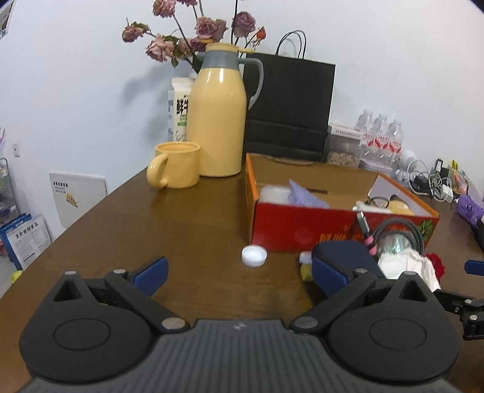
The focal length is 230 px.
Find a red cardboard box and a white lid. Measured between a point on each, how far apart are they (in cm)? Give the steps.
Red cardboard box: at (276, 227), depth: about 26.8 cm
White lid: at (254, 255), depth: about 26.1 cm
Difference in the image plane: about 4.3 cm
Depth difference = 26.8 - 26.1 = 0.7 cm
Distance = sqrt(difference in the image plane^2 + depth difference^2) = sqrt(4.3^2 + 0.7^2) = 4.4 cm
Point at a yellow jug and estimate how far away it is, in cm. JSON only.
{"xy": [215, 121], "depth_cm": 46.4}
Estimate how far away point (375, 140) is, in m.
0.63
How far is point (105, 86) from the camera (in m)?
0.68
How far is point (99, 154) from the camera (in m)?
0.80
